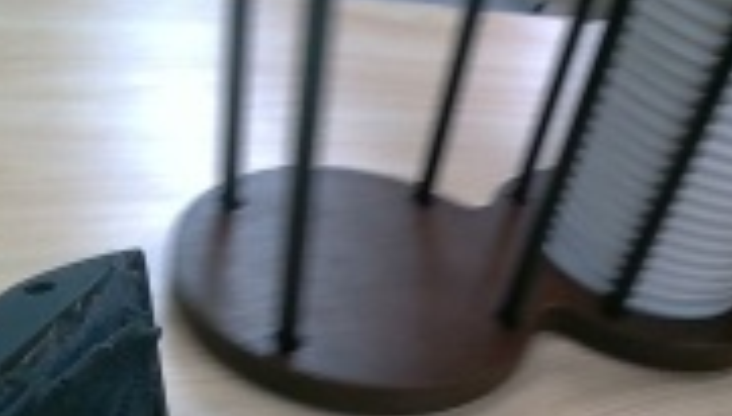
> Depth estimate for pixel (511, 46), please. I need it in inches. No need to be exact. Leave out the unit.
19
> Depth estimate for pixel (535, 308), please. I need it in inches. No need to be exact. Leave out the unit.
10
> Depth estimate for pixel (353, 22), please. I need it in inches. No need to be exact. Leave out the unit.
18
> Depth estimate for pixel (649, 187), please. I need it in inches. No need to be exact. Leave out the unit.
10
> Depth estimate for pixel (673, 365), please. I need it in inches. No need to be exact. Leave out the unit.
10
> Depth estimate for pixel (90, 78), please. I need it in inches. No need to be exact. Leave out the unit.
14
